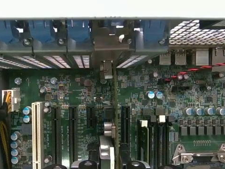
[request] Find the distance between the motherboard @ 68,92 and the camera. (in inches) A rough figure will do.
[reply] around 9 in
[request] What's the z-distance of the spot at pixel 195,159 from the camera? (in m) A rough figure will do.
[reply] around 0.23 m
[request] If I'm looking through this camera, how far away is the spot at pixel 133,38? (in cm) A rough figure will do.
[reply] around 12 cm
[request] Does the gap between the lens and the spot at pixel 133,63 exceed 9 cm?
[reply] yes
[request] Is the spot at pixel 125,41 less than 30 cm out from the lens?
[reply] yes
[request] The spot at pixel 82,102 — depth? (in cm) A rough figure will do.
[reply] around 22 cm
